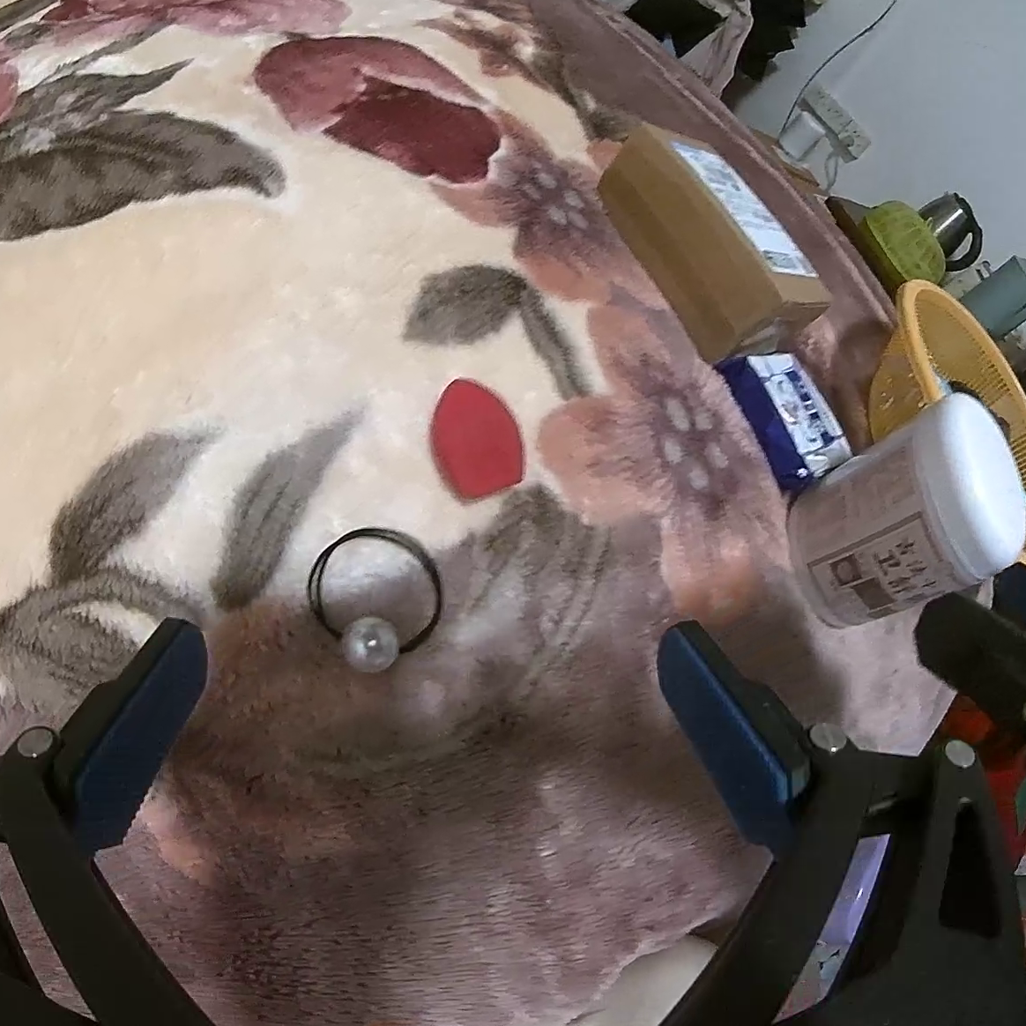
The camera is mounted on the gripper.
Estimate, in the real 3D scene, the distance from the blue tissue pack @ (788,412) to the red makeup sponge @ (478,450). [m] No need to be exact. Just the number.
0.23

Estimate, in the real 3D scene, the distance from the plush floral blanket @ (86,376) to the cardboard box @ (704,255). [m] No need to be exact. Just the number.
0.37

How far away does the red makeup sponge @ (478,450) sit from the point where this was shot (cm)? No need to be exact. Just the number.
23

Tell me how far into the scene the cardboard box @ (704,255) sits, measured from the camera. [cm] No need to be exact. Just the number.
31

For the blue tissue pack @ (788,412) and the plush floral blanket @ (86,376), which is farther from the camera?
blue tissue pack

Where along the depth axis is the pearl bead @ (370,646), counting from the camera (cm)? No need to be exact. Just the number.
21

